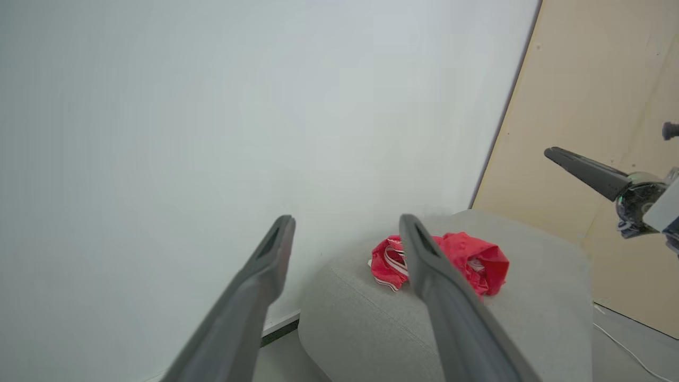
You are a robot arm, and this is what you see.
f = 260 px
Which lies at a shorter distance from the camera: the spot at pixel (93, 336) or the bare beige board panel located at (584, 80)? The spot at pixel (93, 336)
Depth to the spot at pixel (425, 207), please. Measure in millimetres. ~1226 millimetres
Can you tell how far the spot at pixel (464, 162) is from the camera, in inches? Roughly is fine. ~54 inches
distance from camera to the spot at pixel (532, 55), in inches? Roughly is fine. ~51 inches
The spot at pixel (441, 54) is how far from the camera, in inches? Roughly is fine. ~34 inches
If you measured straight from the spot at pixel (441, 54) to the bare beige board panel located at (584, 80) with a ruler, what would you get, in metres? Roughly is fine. ~0.87 metres
